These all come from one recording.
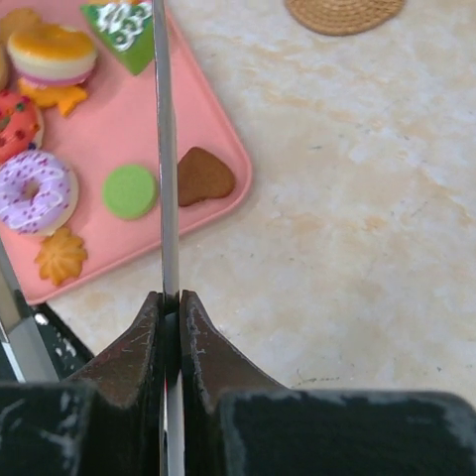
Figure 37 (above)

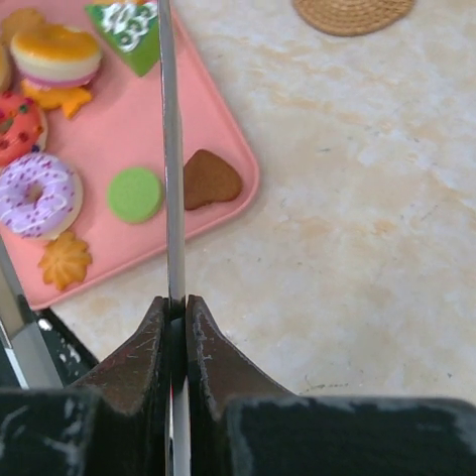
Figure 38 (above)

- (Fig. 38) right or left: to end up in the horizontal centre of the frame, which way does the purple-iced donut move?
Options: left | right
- right
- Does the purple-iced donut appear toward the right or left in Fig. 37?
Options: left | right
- left
